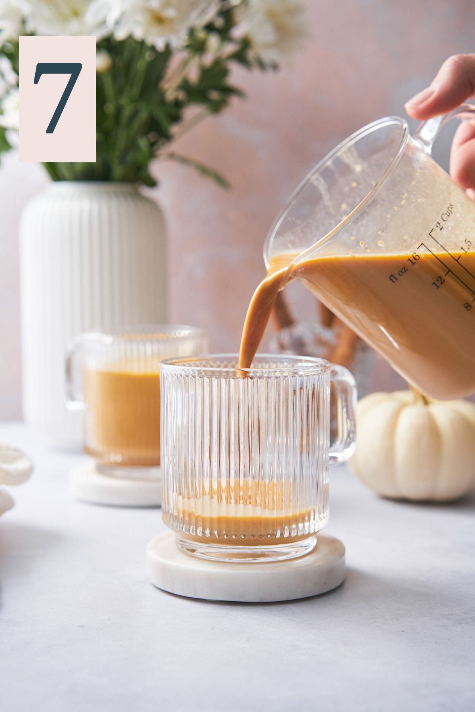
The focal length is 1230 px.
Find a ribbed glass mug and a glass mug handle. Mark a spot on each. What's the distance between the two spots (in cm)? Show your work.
Ribbed glass mug: at (250, 453), depth ≈ 60.5 cm
Glass mug handle: at (343, 413), depth ≈ 66.3 cm
Offset in the image plane ≈ 5.3 cm
Depth offset = 66.3 − 60.5 = 5.8 cm
Distance = √(offset in the image plane² + depth offset²) = √(5.3² + 5.8²) = 7.9 cm
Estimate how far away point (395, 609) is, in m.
0.60
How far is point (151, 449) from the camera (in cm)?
79.2
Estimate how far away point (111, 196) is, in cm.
94.2
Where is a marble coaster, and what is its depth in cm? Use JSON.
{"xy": [245, 574], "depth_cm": 59.9}
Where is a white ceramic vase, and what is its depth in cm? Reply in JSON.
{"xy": [82, 284], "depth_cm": 94.4}
